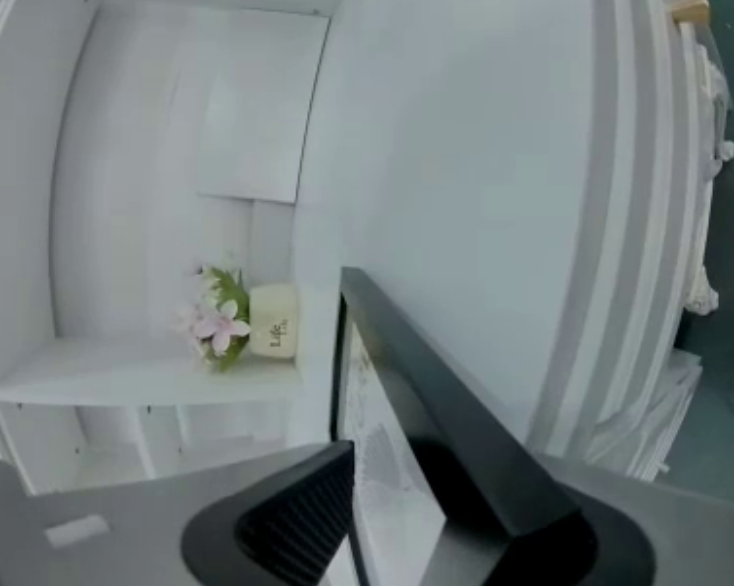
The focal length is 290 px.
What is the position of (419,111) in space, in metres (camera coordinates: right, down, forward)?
(0.026, -0.102, 0.149)

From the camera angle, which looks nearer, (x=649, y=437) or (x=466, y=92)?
(x=466, y=92)

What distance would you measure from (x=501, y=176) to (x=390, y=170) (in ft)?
0.327

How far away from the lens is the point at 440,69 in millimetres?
130

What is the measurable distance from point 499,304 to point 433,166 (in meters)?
0.079

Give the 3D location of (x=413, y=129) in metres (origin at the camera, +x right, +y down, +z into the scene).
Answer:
(0.024, -0.093, 0.154)

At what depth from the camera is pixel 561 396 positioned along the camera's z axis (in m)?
0.077

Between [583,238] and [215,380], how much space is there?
0.472 metres

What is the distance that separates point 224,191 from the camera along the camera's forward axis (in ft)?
1.724

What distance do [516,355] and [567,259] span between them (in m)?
0.034

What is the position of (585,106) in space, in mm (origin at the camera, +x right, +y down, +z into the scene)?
(59, -55, 61)

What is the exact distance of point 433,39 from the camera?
0.454 feet

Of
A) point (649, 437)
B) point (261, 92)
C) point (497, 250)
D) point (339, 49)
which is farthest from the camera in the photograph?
point (261, 92)

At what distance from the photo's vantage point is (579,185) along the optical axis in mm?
65

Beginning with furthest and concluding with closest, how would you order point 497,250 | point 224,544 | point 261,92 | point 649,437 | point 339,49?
point 261,92 → point 339,49 → point 649,437 → point 497,250 → point 224,544

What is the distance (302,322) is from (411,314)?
0.305 m

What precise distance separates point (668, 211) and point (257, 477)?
0.609 ft

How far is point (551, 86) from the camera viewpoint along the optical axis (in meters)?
0.070

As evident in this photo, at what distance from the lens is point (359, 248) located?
223 mm

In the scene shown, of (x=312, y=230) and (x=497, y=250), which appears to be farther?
(x=312, y=230)

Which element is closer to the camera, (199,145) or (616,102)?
(616,102)

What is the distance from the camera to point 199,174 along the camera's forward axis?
51.0cm

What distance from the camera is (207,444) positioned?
60.9 centimetres
